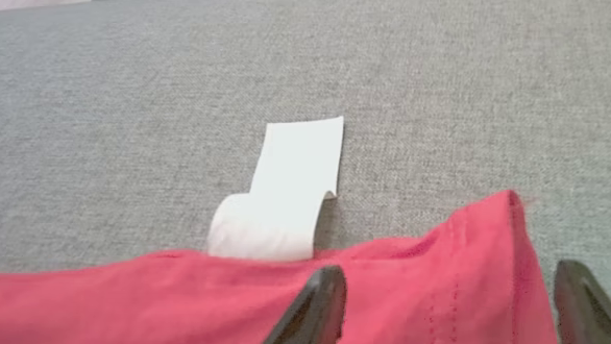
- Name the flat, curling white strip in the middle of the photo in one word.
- Label
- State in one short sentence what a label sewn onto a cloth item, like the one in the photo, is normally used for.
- It normally gives information such as the material and care instructions.
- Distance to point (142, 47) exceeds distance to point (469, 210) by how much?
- 127 mm
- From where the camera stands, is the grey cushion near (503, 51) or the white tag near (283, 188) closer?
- the white tag
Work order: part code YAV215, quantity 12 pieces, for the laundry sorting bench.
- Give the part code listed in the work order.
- YAV215
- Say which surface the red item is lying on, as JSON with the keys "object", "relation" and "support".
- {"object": "red fabric", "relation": "on", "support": "grey woven surface"}
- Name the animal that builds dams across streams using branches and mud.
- The beaver
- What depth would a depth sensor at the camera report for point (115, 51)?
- 242 mm
